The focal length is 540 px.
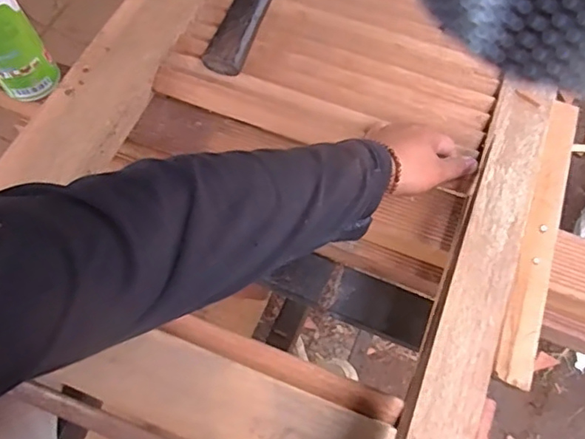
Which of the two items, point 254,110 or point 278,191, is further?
point 254,110

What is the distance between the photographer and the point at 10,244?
0.24 meters

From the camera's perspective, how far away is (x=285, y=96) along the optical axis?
61.9 centimetres

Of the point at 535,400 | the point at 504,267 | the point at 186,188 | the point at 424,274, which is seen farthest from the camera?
the point at 535,400

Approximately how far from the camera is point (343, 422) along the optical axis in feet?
1.51

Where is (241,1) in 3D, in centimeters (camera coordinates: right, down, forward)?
(-6.1, -26.2, 64.0)

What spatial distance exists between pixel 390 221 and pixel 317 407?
0.665 ft

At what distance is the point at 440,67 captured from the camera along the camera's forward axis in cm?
62.5

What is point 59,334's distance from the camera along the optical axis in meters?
0.26

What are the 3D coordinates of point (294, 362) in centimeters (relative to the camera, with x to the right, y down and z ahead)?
(0.2, 12.7, 49.3)

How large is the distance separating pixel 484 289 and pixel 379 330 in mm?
161

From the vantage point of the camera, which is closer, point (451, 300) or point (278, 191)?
point (278, 191)

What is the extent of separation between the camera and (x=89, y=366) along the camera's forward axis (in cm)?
49.1

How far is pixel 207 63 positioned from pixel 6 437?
0.42 metres

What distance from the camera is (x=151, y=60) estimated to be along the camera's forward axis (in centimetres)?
62.6

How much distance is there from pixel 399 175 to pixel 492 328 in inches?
6.35

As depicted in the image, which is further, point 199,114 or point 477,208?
point 199,114

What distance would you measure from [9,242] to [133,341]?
0.897 feet

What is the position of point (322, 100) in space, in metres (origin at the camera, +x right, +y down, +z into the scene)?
(0.035, -0.137, 0.615)

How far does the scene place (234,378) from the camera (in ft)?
1.58

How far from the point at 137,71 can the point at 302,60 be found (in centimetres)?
18.8

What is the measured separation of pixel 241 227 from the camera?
353mm

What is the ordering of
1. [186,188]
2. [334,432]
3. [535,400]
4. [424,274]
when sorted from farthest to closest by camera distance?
[535,400] → [424,274] → [334,432] → [186,188]
